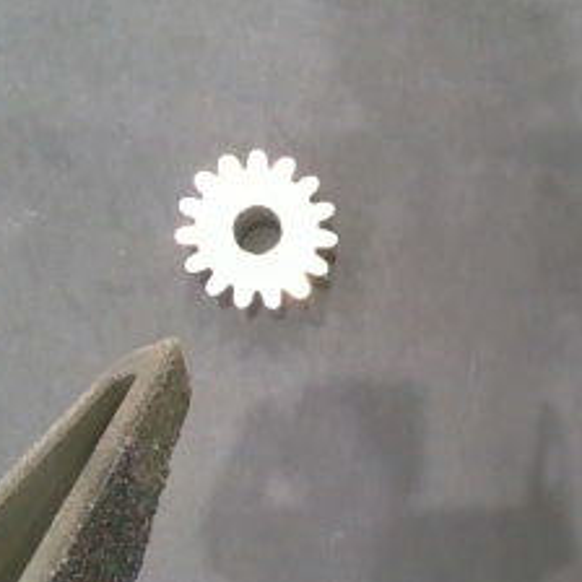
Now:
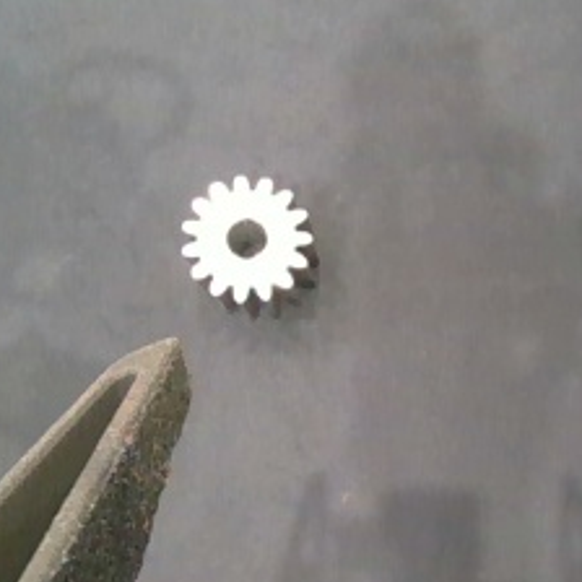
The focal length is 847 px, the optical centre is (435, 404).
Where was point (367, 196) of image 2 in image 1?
[402, 185]
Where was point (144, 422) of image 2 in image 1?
on the gripper
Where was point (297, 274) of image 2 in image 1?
[314, 280]
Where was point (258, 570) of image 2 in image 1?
out of view
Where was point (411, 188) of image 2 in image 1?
[455, 183]
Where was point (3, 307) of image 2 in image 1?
out of view
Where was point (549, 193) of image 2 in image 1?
out of view
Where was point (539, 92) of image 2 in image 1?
out of view
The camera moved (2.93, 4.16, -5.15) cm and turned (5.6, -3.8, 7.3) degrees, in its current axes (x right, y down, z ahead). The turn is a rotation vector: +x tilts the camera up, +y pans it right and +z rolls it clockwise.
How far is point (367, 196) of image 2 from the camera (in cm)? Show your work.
Match in image 1: (402, 185)
Lens distortion: small
Without the rotation = (402, 185) rotated by (-5.6, 3.8, -7.3) degrees = (436, 274)
Disparity in y = 274 - 196 = 78 px
Pixels from centre = 274 - 404 = -130 px
Depth = (focal length × move down - pixels from centre × move ahead) / disparity = (847 × 4.16 - (-130) × (-5.15)) / 78 = (3523.52 - 669.5) / 78 = 2854.02 / 78 = 36.6 cm
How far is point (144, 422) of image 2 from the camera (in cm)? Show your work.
Match in image 1: it moves with the camera, so can't triangulate
Estimated depth ≈ 10.9 cm
